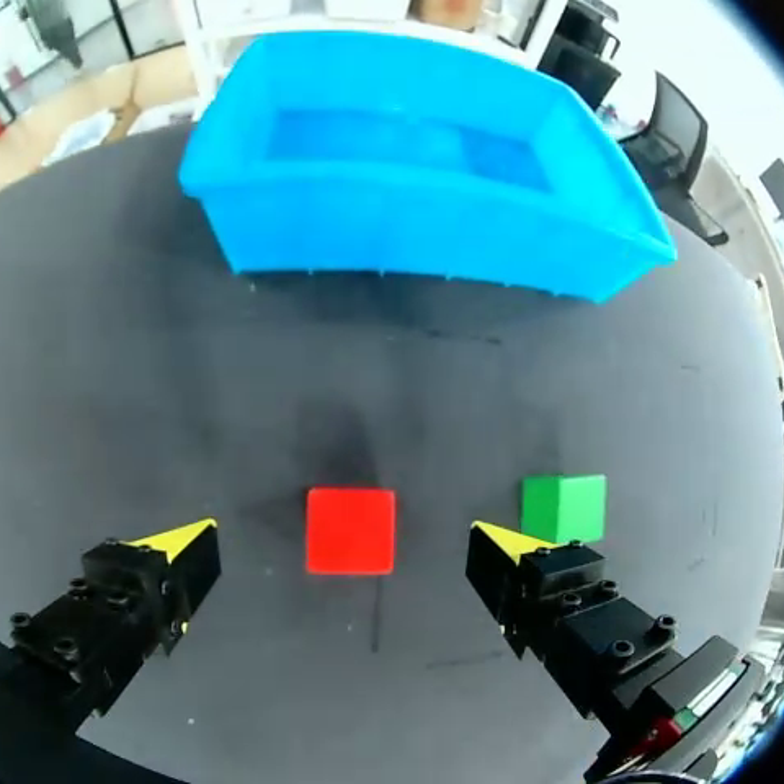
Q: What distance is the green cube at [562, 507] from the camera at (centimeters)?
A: 11.7
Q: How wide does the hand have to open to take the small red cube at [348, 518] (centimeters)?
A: 2.9
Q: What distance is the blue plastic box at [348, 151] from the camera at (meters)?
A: 0.178
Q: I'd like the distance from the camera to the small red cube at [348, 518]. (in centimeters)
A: 11.1
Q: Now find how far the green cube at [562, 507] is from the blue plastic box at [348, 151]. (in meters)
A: 0.228
